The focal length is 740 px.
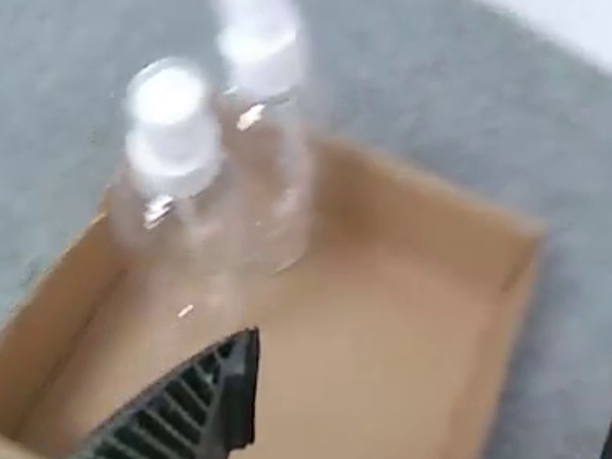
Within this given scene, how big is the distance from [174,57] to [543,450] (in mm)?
267

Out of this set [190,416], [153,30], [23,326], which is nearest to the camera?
[190,416]

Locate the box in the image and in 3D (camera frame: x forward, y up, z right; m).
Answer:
(484, 245), at (0.324, -0.007, 0.079)

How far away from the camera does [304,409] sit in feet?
1.04

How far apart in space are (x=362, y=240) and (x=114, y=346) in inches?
4.94

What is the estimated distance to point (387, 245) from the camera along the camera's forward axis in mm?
354

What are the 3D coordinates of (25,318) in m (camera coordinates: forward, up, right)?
(0.286, -0.034, -0.108)

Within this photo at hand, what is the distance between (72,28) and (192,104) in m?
0.20

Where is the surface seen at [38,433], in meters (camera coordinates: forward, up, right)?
(0.303, -0.083, -0.109)

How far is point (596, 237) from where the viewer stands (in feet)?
1.20

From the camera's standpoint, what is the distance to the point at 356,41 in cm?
41.9

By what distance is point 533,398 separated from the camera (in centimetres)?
32.3

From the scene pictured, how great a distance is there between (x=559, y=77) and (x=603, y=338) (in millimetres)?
157

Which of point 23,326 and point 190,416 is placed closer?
point 190,416

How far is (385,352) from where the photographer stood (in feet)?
1.09

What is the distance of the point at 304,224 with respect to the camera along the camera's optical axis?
1.112ft

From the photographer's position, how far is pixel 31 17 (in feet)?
1.31

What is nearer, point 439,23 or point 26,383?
point 26,383
